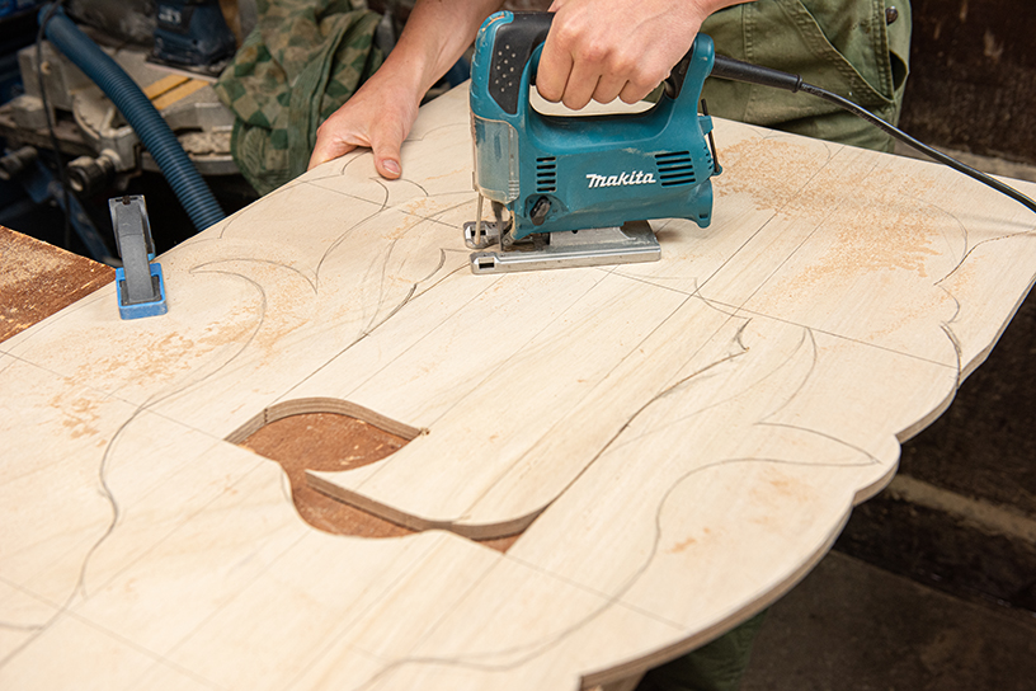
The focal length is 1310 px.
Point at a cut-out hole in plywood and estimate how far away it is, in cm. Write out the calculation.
Pixel: (330, 452)
Edge pixels: (259, 414), (505, 549)
Apparent span = sqrt((505 - 259)^2 + (549 - 414)^2) = 281 px
Physical span ≈ 20.3 cm
Distance from the camera = focal length * physical span / apparent span = 1310 * 20.3 / 281 = 94.6 cm
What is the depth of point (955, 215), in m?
1.184
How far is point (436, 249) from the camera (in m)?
1.140
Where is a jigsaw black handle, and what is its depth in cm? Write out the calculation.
Pixel: (523, 50)
Edge pixels: (493, 52), (686, 73)
Apparent span = sqrt((686 - 493)^2 + (73 - 52)^2) = 194 px
Physical span ≈ 15.3 cm
Distance from the camera = focal length * physical span / apparent span = 1310 * 15.3 / 194 = 103.3 cm
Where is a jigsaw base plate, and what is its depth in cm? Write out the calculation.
Pixel: (566, 249)
Edge pixels: (472, 254), (658, 244)
Apparent span = sqrt((658 - 472)^2 + (254 - 244)^2) = 186 px
Physical span ≈ 15.9 cm
Distance from the camera = focal length * physical span / apparent span = 1310 * 15.9 / 186 = 112.0 cm
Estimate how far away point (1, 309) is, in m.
1.056
